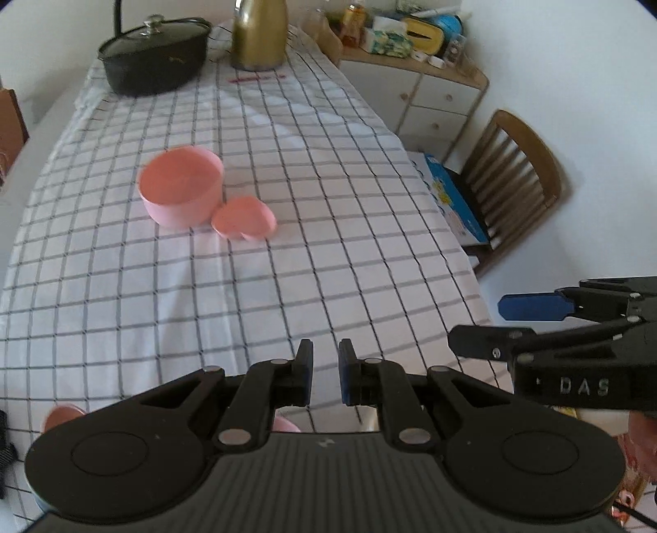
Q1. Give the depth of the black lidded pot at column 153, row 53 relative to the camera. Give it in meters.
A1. 0.413 m.

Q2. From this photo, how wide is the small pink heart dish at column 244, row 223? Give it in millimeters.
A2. 79 mm.

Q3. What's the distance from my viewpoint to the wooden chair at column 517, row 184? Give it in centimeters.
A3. 85.1 cm.

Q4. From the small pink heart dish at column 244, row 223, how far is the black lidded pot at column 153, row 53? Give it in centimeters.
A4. 43.9 cm.

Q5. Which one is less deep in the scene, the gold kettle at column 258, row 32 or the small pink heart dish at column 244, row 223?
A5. The small pink heart dish.

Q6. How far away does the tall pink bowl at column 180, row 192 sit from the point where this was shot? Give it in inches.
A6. 14.9 in.

